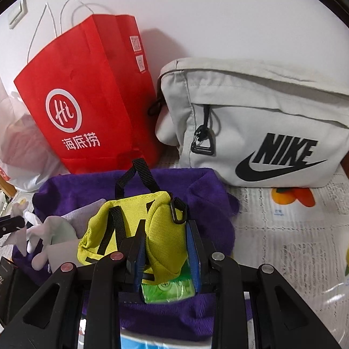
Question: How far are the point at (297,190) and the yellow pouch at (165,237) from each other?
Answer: approximately 23.6 centimetres

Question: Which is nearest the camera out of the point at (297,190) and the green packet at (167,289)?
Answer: the green packet at (167,289)

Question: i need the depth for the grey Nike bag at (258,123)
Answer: approximately 16.8 centimetres

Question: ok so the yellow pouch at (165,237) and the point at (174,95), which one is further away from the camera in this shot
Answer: the point at (174,95)

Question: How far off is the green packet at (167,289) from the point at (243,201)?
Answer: approximately 15.9 centimetres

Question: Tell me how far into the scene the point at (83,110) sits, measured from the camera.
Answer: approximately 20.5 centimetres

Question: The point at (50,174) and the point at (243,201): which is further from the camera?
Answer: the point at (50,174)

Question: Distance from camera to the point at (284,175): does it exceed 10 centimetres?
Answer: yes

